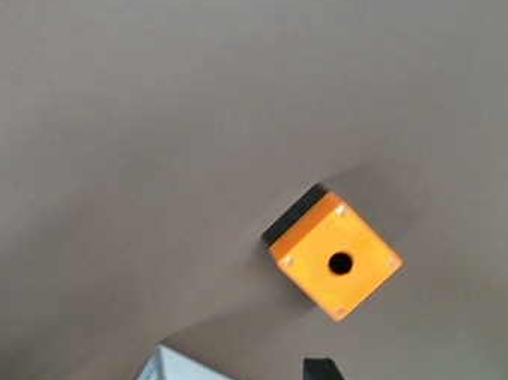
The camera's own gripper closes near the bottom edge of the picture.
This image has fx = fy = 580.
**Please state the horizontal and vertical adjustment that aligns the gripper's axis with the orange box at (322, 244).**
13.5 cm to the right, 4.2 cm down

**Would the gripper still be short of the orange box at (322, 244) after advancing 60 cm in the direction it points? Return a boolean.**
false

